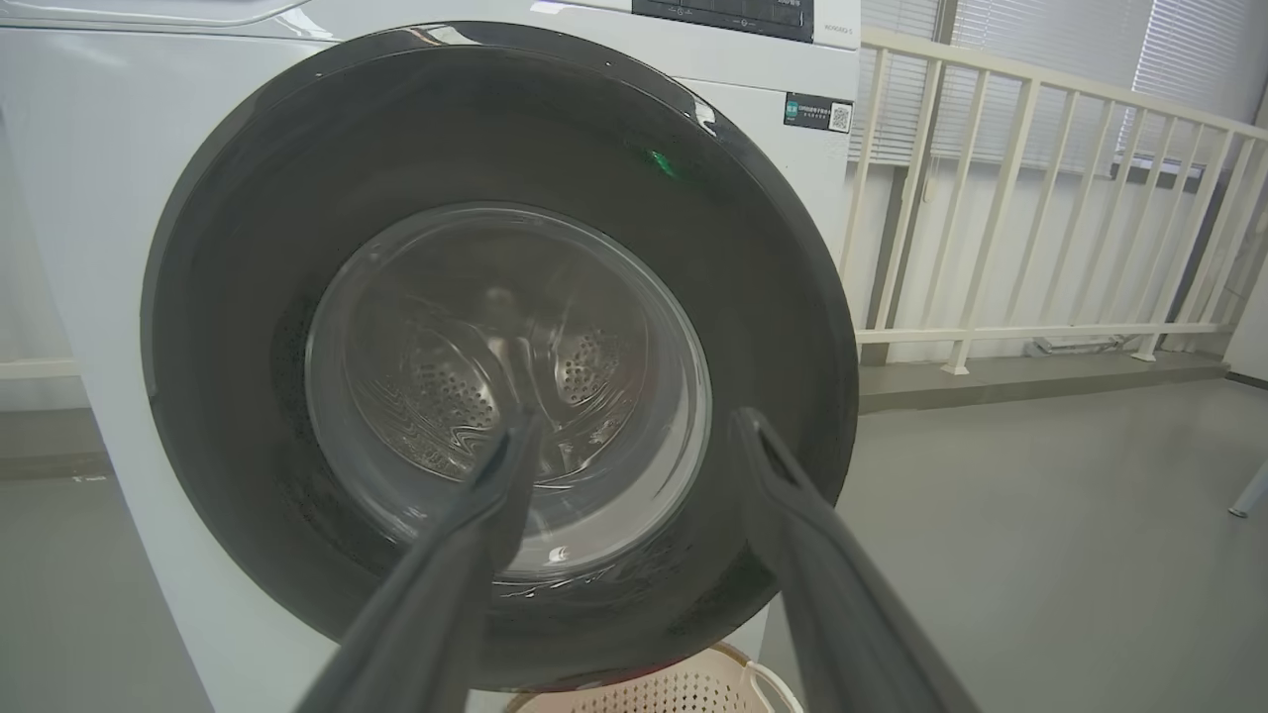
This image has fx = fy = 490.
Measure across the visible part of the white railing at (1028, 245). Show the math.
Real size ≈ 82.2 cm
Edges: (1005, 339), (1072, 76)
Size in pixels = √((1072 − 1005)² + (339 − 76)²) = 271 px
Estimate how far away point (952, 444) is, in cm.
124.7
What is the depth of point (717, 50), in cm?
35.2
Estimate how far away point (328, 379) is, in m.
0.34
